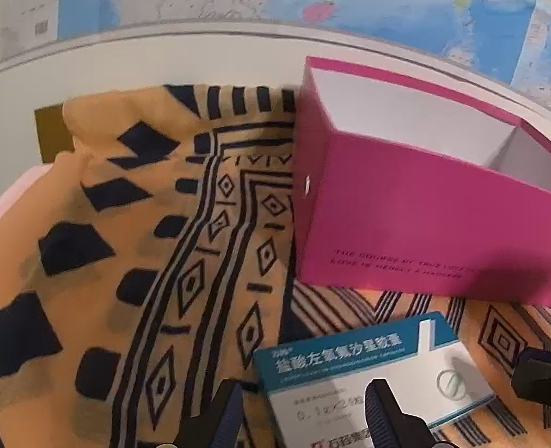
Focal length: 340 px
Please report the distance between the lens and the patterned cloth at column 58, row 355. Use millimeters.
149 millimeters
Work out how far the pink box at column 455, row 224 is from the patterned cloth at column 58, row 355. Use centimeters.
24.1 centimeters
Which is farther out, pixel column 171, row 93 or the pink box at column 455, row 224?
pixel column 171, row 93
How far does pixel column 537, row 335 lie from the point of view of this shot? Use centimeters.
19.4 centimeters
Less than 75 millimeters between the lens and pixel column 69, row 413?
no
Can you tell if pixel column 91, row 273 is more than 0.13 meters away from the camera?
yes
